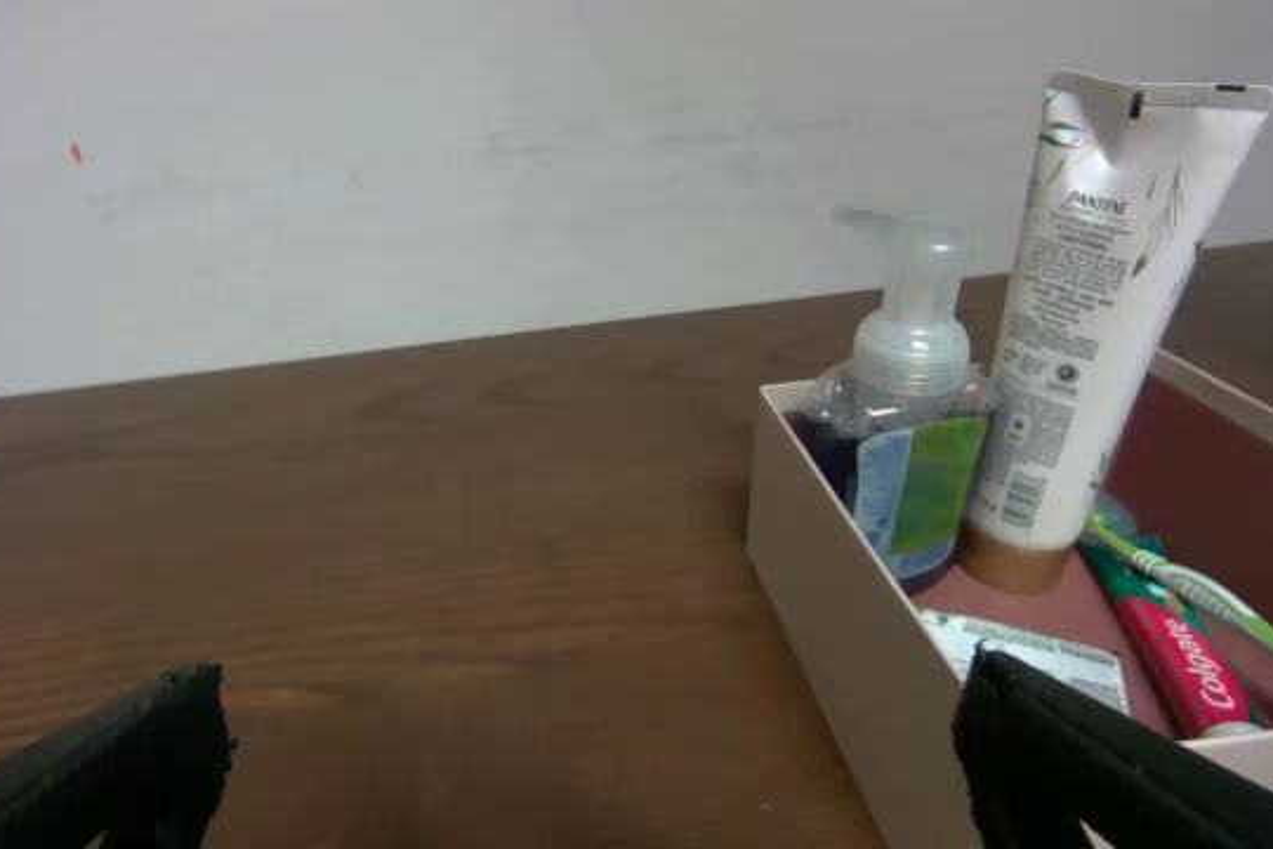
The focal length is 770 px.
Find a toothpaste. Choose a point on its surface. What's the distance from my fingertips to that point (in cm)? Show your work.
Where the fingertips would meet: pixel (569, 697), depth ≈ 9.5 cm
Toothpaste: pixel (1165, 626), depth ≈ 30.0 cm
Forward = object depth - fingertip depth = 30.0 - 9.5 = 20.5 cm
Right of the fingertips ≈ 23.4 cm
Down from the fingertips ≈ 4.5 cm
Distance = sqrt(forward^2 + right^2 + down^2) = sqrt(20.5^2 + 23.4^2 + 4.5^2) = 31.4 cm
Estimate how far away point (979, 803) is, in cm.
9.1
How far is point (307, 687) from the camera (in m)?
0.320
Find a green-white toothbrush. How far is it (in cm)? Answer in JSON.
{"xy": [1113, 522], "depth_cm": 35.3}
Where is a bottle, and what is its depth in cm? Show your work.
Position in the image: (896, 404)
Edges: (818, 379), (983, 427)
Size in the image = sqrt((983 - 818)^2 + (427 - 379)^2) = 172 px
True size ≈ 6.6 cm
Depth = focal length * true size / size in the image = 770 * 6.6 / 172 = 29.5 cm
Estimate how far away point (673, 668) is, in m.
0.319
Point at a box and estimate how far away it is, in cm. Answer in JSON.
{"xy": [1217, 475], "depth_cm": 32.0}
